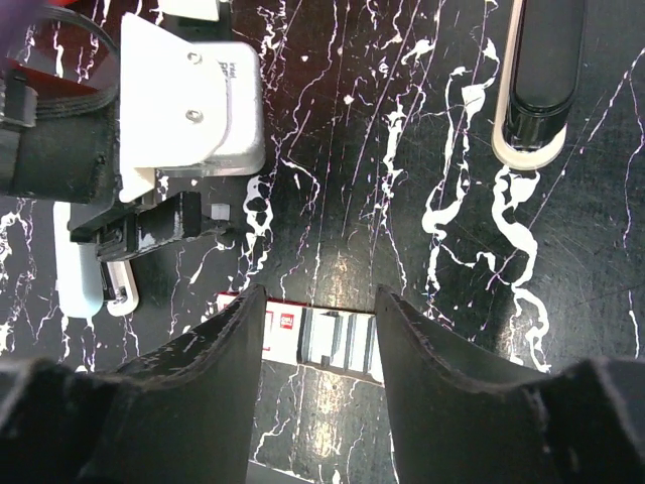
1. From the camera, how far is the box at pixel (338, 343)? Use a full sentence.
The camera is separated from the box at pixel (338, 343) by 25.2 cm.
2. From the camera, how far is the surface at (279, 374)? Use a full sentence.
The camera is separated from the surface at (279, 374) by 27.2 cm.
3. From the camera, how far is the surface at (448, 287)? Use a full sentence.
The camera is separated from the surface at (448, 287) by 23.5 cm.
4. From the camera, how far is the surface at (295, 46)? Use a full sentence.
The camera is separated from the surface at (295, 46) by 28.5 cm.
5. From the camera, how far is the surface at (75, 143)? Use a full sentence.
The camera is separated from the surface at (75, 143) by 16.9 cm.
